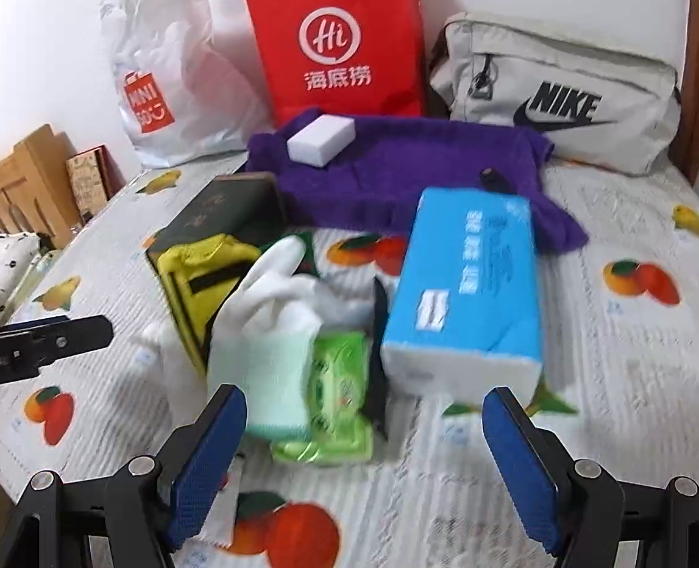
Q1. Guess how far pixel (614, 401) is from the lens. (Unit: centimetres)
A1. 19.3

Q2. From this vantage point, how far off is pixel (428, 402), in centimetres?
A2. 22.2

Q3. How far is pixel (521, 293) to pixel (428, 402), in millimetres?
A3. 88

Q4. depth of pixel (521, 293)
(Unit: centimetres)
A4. 20.0

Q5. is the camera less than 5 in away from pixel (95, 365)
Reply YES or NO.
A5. NO

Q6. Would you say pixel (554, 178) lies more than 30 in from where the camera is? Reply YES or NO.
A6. NO

